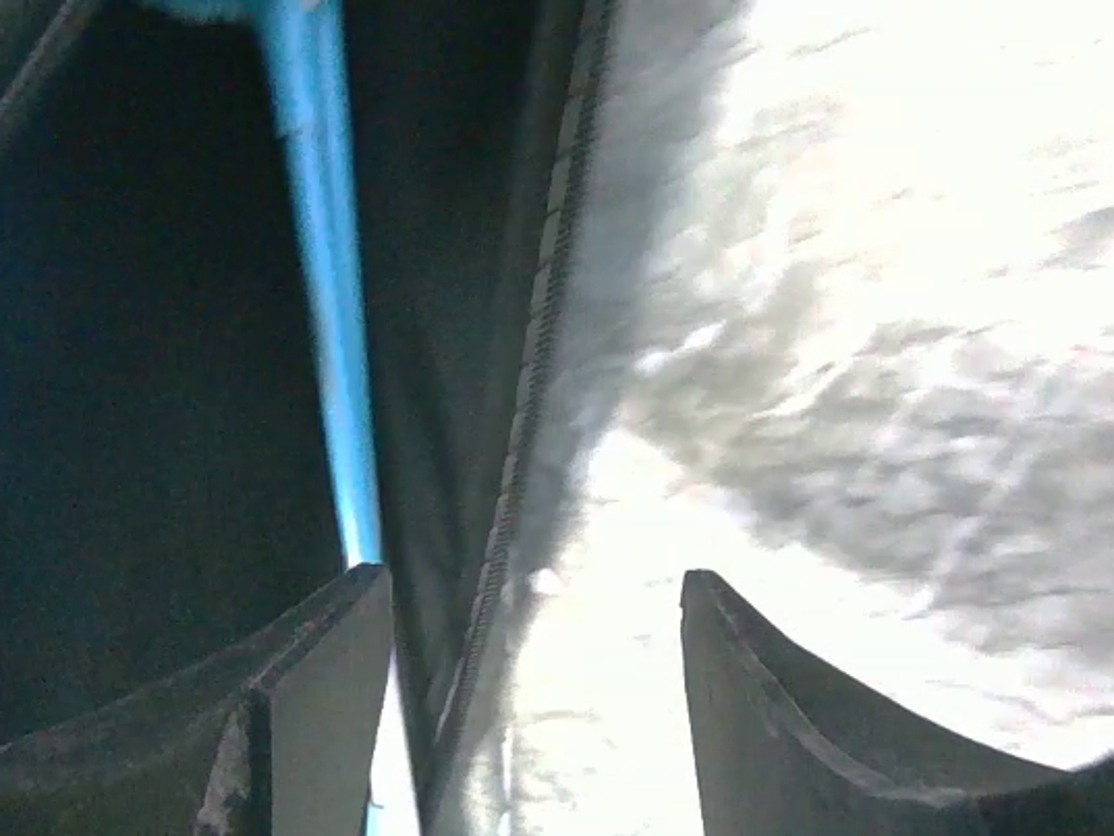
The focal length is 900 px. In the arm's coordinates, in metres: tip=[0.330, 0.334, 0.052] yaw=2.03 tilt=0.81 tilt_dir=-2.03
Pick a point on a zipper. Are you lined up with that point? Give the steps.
Zipper: pixel (579, 92)
Where the gripper would land, going straight down: (646, 523)
Offset right in the picture ≈ -0.014 m
Offset up in the picture ≈ 0.083 m
Picture right, in the arm's axes = (cos(yaw), sin(yaw)) = (cos(2.03), sin(2.03)) = (-0.443, 0.896)
Picture up, in the arm's axes = (-sin(yaw), cos(yaw)) = (-0.896, -0.443)
Move = offset right * picture right + offset up * picture up = -0.014 * (-0.443, 0.896) + 0.083 * (-0.896, -0.443) = (-0.068, -0.049) m
New position = tip + move = (0.330, 0.334) + (-0.068, -0.049) = (0.262, 0.285) m
Distance to move = sqrt((-0.068)^2 + (-0.049)^2) = 0.084 m
Lined up (within 0.02 m)? 0.084 >= 0.02, so no
